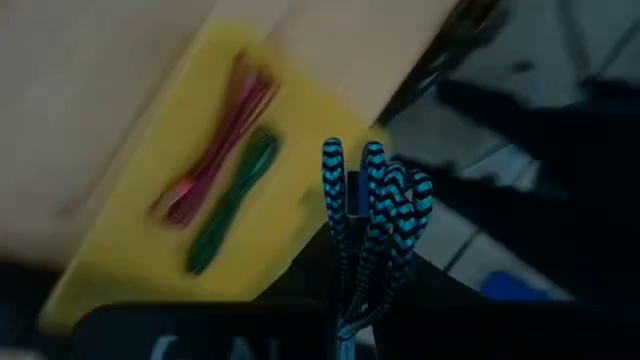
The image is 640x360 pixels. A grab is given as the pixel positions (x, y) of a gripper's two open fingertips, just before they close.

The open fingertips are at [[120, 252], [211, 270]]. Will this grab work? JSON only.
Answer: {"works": false, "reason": "slips"}

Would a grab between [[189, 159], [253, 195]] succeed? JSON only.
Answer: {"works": true}

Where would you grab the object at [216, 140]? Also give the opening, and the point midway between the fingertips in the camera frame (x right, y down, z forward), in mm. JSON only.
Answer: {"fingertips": [[180, 160], [260, 196]], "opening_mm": 85, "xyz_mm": [-94, -3, 308]}

